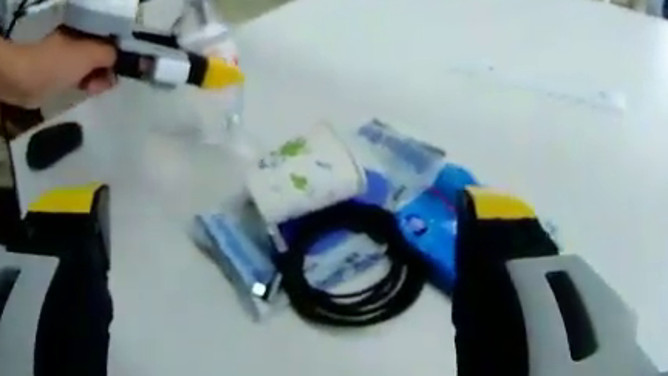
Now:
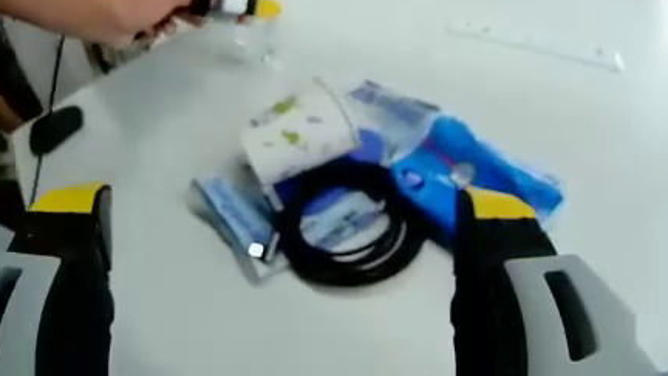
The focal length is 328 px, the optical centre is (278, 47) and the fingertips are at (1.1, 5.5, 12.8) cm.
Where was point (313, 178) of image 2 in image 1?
[317, 220]
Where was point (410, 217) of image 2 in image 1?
[411, 261]
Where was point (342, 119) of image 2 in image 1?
[349, 163]
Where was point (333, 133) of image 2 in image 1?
[339, 178]
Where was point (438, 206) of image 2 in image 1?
[440, 252]
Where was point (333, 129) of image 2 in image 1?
[340, 173]
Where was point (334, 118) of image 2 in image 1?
[342, 162]
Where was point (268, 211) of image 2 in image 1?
[271, 251]
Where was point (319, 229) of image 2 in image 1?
[321, 271]
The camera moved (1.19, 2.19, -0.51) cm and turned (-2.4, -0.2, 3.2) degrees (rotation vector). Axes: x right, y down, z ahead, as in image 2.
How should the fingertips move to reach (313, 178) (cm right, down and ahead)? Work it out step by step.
Match in image 1: (317, 220)
Lens distortion: too large to triangulate
Depth by eye ≈ 24.6 cm
Right of the camera ≈ 2.8 cm
Down from the camera ≈ 10.4 cm
From the fingertips = (right, down, depth) − fingertips = (2.8, 10.4, 24.6) − (1.1, 5.5, 12.8) = (1.7, 4.9, 11.8) cm
Is that point where the fingertips would close? no
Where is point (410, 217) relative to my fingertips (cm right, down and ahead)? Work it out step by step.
Match in image 1: (411, 261)
Lens distortion: too large to triangulate
Depth by eye ≈ 20.3 cm
Right of the camera ≈ 9.7 cm
Down from the camera ≈ 12.4 cm
From the fingertips = (right, down, depth) − fingertips = (9.7, 12.4, 20.3) − (1.1, 5.5, 12.8) = (8.6, 6.9, 7.5) cm
Is that point where the fingertips would close? no
